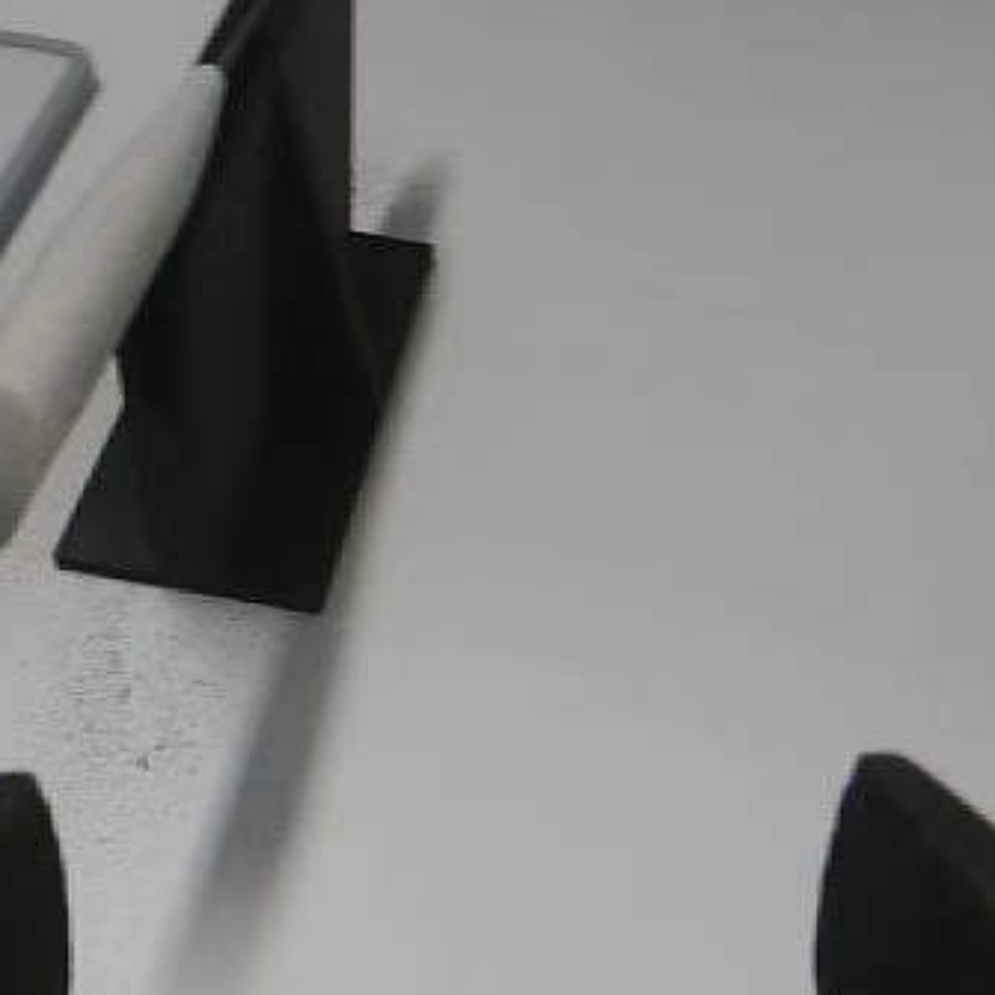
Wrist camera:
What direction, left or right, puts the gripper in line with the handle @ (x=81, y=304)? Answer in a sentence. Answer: The handle @ (x=81, y=304) lies to the gripper's left.
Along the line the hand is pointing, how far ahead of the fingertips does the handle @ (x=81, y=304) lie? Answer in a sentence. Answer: The forward offset of the handle @ (x=81, y=304) from the gripper's fingertips along the approach axis is 17.1 cm.
